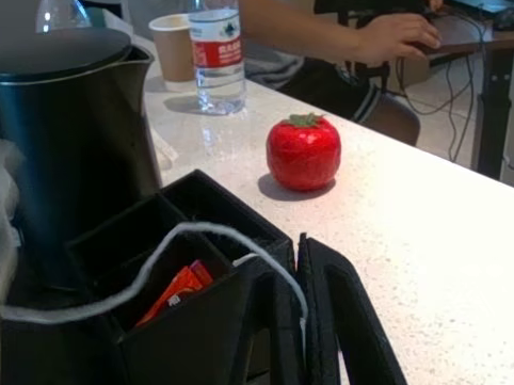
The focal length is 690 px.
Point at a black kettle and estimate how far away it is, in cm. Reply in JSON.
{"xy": [61, 84], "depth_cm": 49.5}
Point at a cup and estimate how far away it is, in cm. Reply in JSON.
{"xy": [170, 28], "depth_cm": 98.8}
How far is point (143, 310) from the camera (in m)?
0.49
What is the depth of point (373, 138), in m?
0.79
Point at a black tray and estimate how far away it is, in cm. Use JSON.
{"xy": [156, 358], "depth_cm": 41.7}
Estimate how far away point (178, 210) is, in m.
0.56
